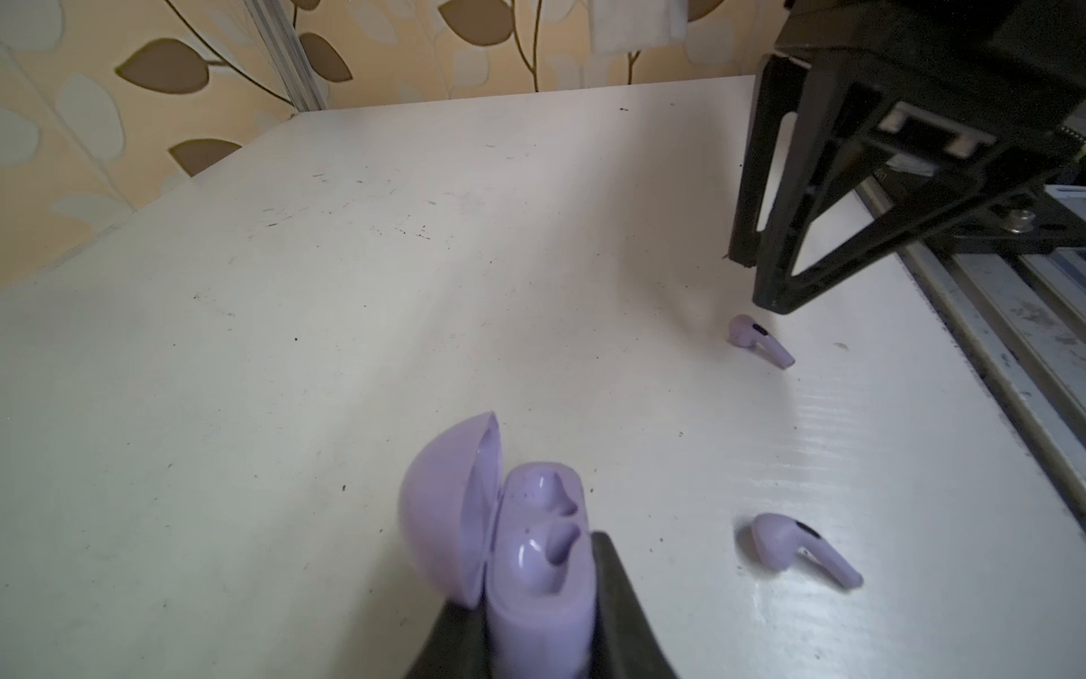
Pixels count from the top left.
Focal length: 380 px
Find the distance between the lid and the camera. The photo places the lid at a depth of 73 millimetres.
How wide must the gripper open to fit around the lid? Width-wise, the lid comes in at 20 millimetres.
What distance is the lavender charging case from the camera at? From the viewpoint of this photo, the lavender charging case is 74 millimetres away.
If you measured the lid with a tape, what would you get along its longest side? Along its longest axis, the lid measures 33 millimetres.
